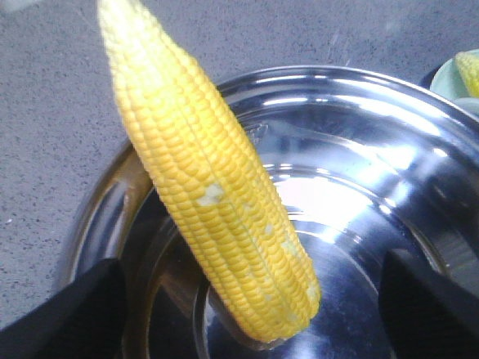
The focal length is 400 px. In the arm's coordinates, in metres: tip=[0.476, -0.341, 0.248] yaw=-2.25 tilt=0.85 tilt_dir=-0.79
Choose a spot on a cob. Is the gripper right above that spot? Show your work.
Cob: pixel (217, 191)
Where the gripper would land: (218, 329)
Gap right in the picture ≈ -0.010 m
Gap up in the picture ≈ 0.044 m
Picture right, in the arm's axes = (cos(yaw), sin(yaw)) = (cos(-2.25), sin(-2.25)) = (-0.628, -0.778)
Picture up, in the arm's axes = (-sin(yaw), cos(yaw)) = (0.778, -0.628)
Move = gap right · picture right + gap up · picture up = -0.010 · (-0.628, -0.778) + 0.044 · (0.778, -0.628) = (0.041, -0.020) m
New position = tip + move = (0.476, -0.341) + (0.041, -0.020) = (0.517, -0.361) m
Distance to move = √(0.041² + (-0.020)²) = 0.046 m
Lined up (within 0.02 m)? 0.046 ≥ 0.02, so no
